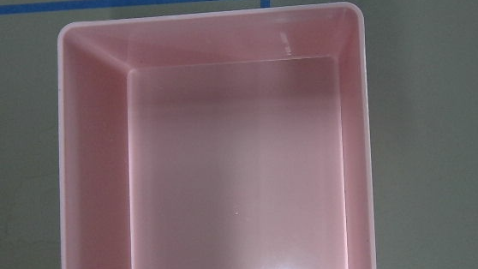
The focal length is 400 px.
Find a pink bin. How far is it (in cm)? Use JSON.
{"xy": [218, 246], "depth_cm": 40.5}
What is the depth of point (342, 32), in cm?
34.4
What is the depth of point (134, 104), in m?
0.418
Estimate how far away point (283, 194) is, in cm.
40.1
